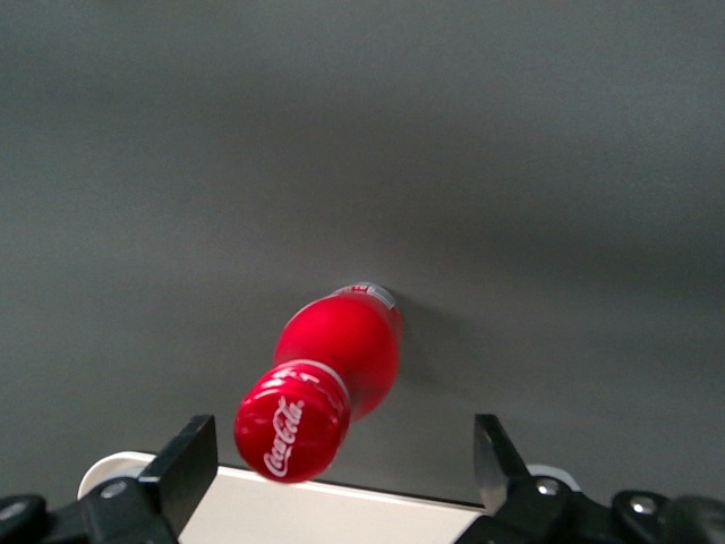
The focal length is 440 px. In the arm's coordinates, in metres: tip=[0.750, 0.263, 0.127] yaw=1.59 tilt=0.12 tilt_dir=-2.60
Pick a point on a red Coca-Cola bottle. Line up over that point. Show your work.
Red Coca-Cola bottle: at (340, 374)
Where the gripper would land: (340, 422)
Gap right in the picture ≈ 0.003 m
Gap up in the picture ≈ 0.024 m
Picture right, in the arm's axes = (cos(yaw), sin(yaw)) = (cos(1.59), sin(1.59)) = (-0.019, 1.000)
Picture up, in the arm's axes = (-sin(yaw), cos(yaw)) = (-1.000, -0.019)
Move = gap right · picture right + gap up · picture up = 0.003 · (-0.019, 1.000) + 0.024 · (-1.000, -0.019) = (-0.024, 0.003) m
New position = tip + move = (0.750, 0.263) + (-0.024, 0.003) = (0.726, 0.266) m
Distance to move = √((-0.024)² + 0.003²) = 0.024 m
Lined up before the move (within 0.02 m)? 0.024 ≥ 0.02, so no
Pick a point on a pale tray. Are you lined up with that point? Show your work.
Pale tray: at (340, 510)
Where the gripper would land: (340, 422)
Gap right in the picture ≈ -0.021 m
Gap up in the picture ≈ -0.113 m
Picture right, in the arm's axes = (cos(yaw), sin(yaw)) = (cos(1.59), sin(1.59)) = (-0.019, 1.000)
Picture up, in the arm's axes = (-sin(yaw), cos(yaw)) = (-1.000, -0.019)
Move = gap right · picture right + gap up · picture up = -0.021 · (-0.019, 1.000) + (-0.113) · (-1.000, -0.019) = (0.113, -0.019) m
New position = tip + move = (0.750, 0.263) + (0.113, -0.019) = (0.863, 0.244) m
Distance to move = √(0.113² + (-0.019)²) = 0.115 m
Lined up (within 0.02 m)? 0.115 ≥ 0.02, so no
